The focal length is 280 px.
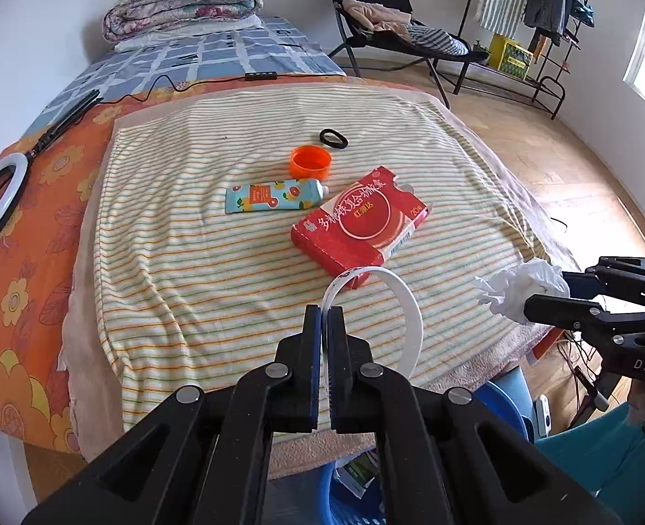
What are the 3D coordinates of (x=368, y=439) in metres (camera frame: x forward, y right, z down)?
(0.179, 0.033, 0.132)

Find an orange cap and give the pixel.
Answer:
(311, 161)

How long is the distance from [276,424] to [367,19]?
4.560ft

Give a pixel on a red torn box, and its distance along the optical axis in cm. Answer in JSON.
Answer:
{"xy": [357, 223], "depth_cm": 26.1}

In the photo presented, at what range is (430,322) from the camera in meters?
0.240

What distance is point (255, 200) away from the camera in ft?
0.917

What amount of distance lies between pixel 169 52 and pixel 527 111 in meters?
2.525

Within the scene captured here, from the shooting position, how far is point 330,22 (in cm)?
133.1

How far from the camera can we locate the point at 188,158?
11.91 inches

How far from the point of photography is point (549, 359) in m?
0.552

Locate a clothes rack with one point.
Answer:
(528, 20)

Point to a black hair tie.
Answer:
[333,138]

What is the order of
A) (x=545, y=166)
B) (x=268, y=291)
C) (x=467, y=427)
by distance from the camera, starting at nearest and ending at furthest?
(x=467, y=427), (x=268, y=291), (x=545, y=166)

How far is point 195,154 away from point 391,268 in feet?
0.872

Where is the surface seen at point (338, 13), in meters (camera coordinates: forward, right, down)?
(1.026, 0.082, -1.254)

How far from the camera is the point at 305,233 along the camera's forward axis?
0.809 feet

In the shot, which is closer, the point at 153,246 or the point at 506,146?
the point at 153,246

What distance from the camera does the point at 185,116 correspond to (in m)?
0.346

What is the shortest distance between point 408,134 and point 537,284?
0.344 metres

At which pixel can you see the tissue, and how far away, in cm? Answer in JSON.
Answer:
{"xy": [519, 286], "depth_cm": 14.2}

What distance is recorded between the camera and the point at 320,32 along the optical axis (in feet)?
4.524

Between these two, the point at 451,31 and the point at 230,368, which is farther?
the point at 451,31

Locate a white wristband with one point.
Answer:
(401, 295)
